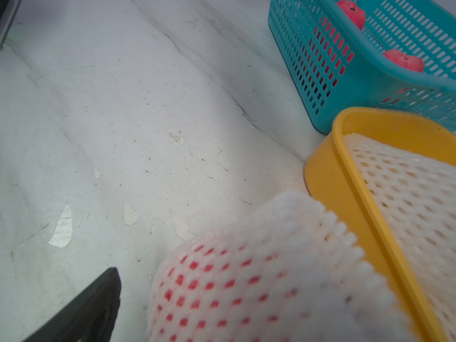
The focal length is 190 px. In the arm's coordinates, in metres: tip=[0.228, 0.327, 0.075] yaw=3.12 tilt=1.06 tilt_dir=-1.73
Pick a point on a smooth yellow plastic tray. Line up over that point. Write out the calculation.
Smooth yellow plastic tray: at (334, 179)
Spot straight below the gripper: (189, 284)
Error right in the picture ≈ 0.110 m
Error up in the picture ≈ 0.072 m
Picture right, in the arm's axes = (cos(yaw), sin(yaw)) = (cos(3.12), sin(3.12)) = (-1.000, 0.022)
Picture up, in the arm's axes = (-sin(yaw), cos(yaw)) = (-0.022, -1.000)
Move = error right × picture right + error up × picture up = 0.110 × (-1.000, 0.022) + 0.072 × (-0.022, -1.000) = (-0.112, -0.070) m
New position = tip + move = (0.228, 0.327) + (-0.112, -0.070) = (0.116, 0.257) m
Length of the move = √((-0.112)² + (-0.070)²) = 0.132 m
Lined up to begin with (within 0.02 m)? 0.132 ≥ 0.02, so no
